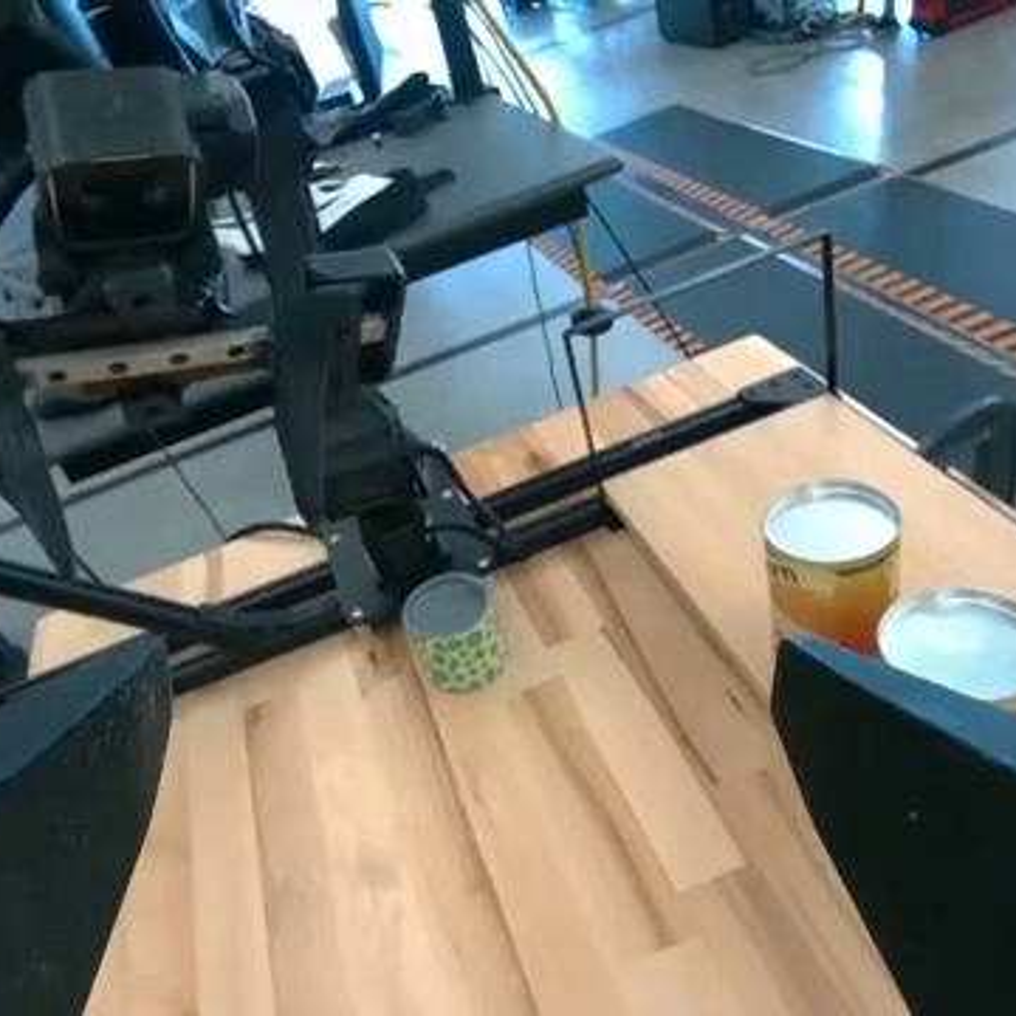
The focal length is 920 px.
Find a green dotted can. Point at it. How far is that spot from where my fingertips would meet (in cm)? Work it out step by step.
Where the fingertips would meet: pixel (484, 670), depth: about 10.9 cm
Green dotted can: pixel (452, 630), depth: about 63.0 cm
Ahead = object depth - fingertip depth = 63.0 - 10.9 = 52.1 cm
Right of the fingertips: about 2.9 cm
Down from the fingertips: about 6.2 cm
Total distance = sqrt(ahead^2 + right^2 + down^2) = sqrt(52.1^2 + 2.9^2 + 6.2^2) = 52.5 cm
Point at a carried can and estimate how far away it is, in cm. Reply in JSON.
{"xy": [960, 636], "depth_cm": 40.4}
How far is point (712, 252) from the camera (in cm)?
288.6
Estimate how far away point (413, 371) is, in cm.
283.9
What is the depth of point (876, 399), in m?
2.09
